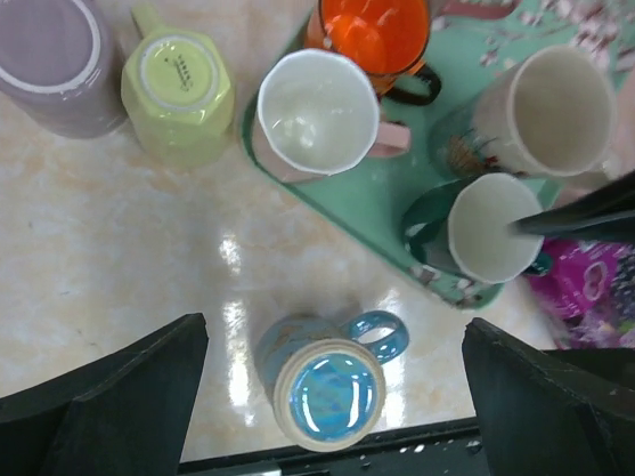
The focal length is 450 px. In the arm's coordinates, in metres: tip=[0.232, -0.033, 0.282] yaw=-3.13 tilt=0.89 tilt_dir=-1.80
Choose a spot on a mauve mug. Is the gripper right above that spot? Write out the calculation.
Mauve mug: pixel (47, 51)
Spot straight below the gripper: (254, 291)
Error right in the image ≈ -0.138 m
Error up in the image ≈ 0.159 m
Image right, in the arm's axes = (cos(yaw), sin(yaw)) = (cos(-3.13), sin(-3.13)) = (-1.000, -0.012)
Image up, in the arm's axes = (-sin(yaw), cos(yaw)) = (0.012, -1.000)
Move = error right × image right + error up × image up = -0.138 × (-1.000, -0.012) + 0.159 × (0.012, -1.000) = (0.140, -0.157) m
Goal = tip + move = (0.232, -0.033) + (0.140, -0.157) = (0.372, -0.190) m
Distance to move = √(0.140² + (-0.157)²) = 0.210 m
Lined up (within 0.02 m)? 0.210 ≥ 0.02, so no
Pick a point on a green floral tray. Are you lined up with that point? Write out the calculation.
Green floral tray: pixel (366, 198)
Spot straight below the gripper: (254, 291)
Error right in the image ≈ 0.107 m
Error up in the image ≈ 0.087 m
Image right, in the arm's axes = (cos(yaw), sin(yaw)) = (cos(-3.13), sin(-3.13)) = (-1.000, -0.012)
Image up, in the arm's axes = (-sin(yaw), cos(yaw)) = (0.012, -1.000)
Move = error right × image right + error up × image up = 0.107 × (-1.000, -0.012) + 0.087 × (0.012, -1.000) = (-0.106, -0.088) m
Goal = tip + move = (0.232, -0.033) + (-0.106, -0.088) = (0.126, -0.121) m
Distance to move = √((-0.106)² + (-0.088)²) = 0.138 m
Lined up (within 0.02 m)? 0.138 ≥ 0.02, so no
